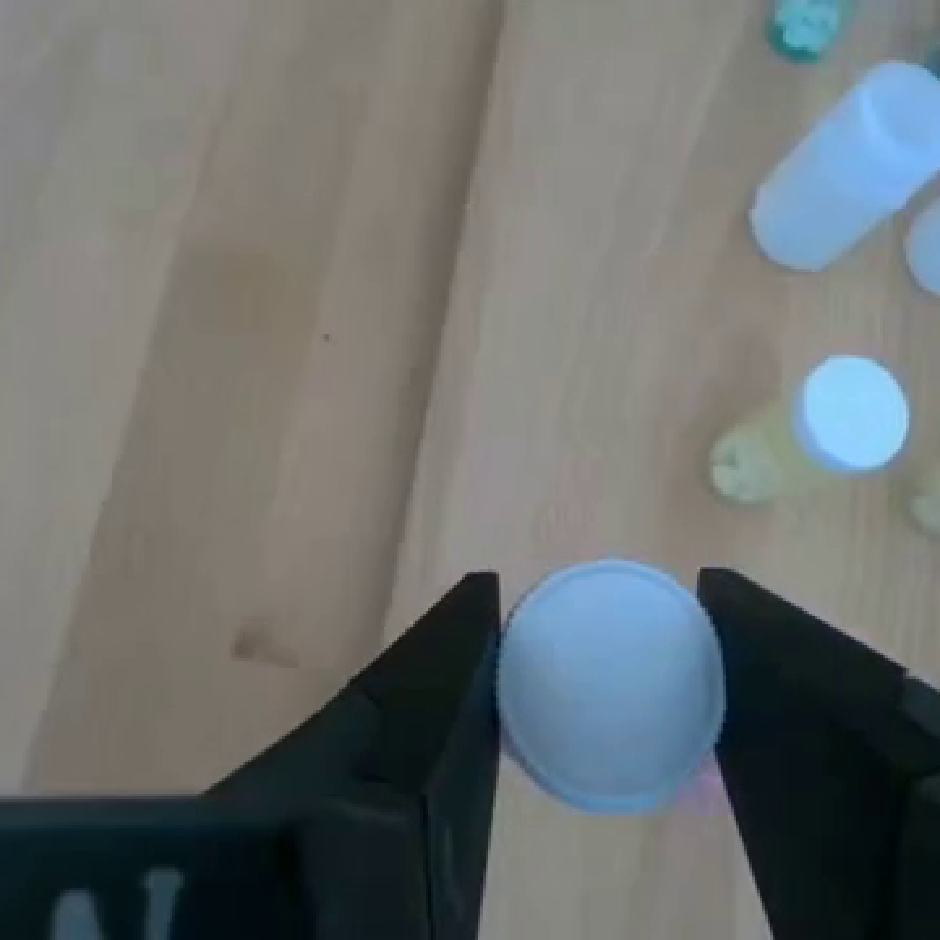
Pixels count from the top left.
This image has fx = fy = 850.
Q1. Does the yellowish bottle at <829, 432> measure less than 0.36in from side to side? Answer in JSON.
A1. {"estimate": false}

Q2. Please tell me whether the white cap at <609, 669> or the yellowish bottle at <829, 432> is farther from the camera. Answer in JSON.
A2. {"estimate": "yellowish bottle"}

